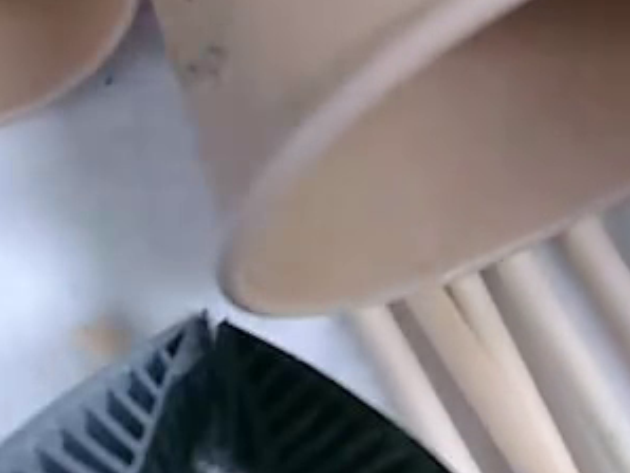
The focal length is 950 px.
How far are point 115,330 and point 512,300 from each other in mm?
58

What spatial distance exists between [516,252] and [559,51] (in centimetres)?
2.8

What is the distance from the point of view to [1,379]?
143 mm

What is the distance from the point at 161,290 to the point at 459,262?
0.145 ft

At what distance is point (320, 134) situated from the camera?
0.07m

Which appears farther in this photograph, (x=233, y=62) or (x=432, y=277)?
(x=432, y=277)

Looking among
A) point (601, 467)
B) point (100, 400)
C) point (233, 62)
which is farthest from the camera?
point (601, 467)

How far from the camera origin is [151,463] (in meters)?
0.10

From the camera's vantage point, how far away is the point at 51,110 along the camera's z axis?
5.76 inches

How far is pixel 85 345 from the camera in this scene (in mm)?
142

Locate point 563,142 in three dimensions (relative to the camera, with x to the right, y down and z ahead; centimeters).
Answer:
(3.3, -1.3, 12.8)

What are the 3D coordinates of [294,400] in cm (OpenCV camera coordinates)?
(-0.2, 1.9, 11.2)

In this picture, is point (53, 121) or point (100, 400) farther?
point (53, 121)

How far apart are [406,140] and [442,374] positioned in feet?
0.11

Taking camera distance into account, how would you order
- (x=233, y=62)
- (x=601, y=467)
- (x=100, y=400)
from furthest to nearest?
1. (x=601, y=467)
2. (x=100, y=400)
3. (x=233, y=62)

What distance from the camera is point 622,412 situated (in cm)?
13.4

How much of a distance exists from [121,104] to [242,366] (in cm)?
4.9

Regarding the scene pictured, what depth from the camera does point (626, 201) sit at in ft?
0.45

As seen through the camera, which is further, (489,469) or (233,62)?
(489,469)

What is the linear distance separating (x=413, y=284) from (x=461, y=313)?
11 millimetres

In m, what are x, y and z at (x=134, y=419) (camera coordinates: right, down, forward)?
(-0.020, 0.020, 0.106)

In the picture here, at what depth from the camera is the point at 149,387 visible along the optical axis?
112mm

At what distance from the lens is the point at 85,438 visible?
4.00 inches
